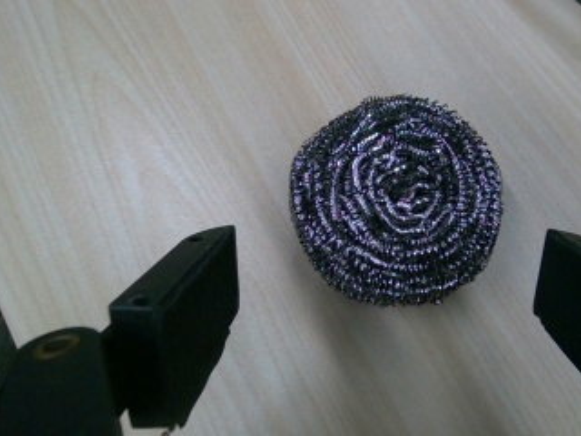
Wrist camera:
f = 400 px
If I'm looking through this camera, how far away is the round silvery steel-wool scrubber, in cm? Answer: 10.3 centimeters.
need width of the round silvery steel-wool scrubber
(in cm) Answer: 5.7 centimeters or so.
